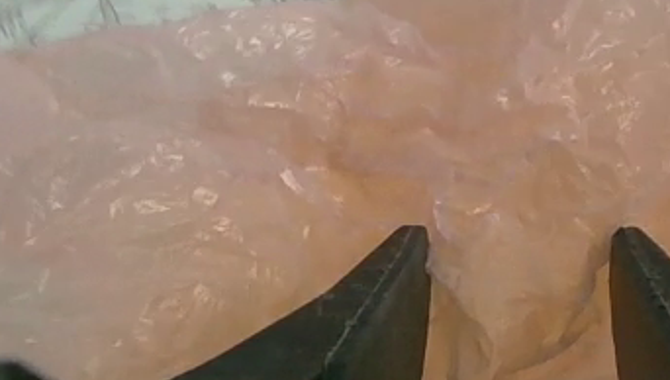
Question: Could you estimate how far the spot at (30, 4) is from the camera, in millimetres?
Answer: ~459 mm.

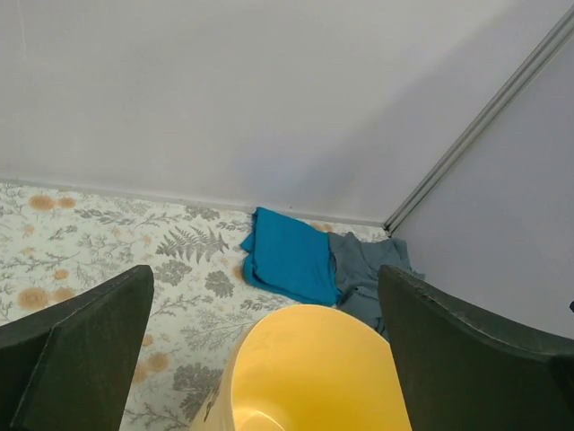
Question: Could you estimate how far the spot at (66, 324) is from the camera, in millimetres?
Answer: ~84 mm.

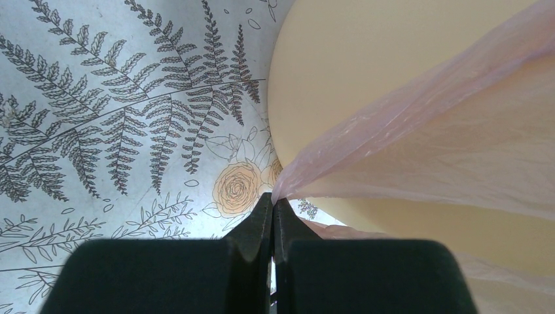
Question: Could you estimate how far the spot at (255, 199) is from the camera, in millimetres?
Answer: ~210 mm.

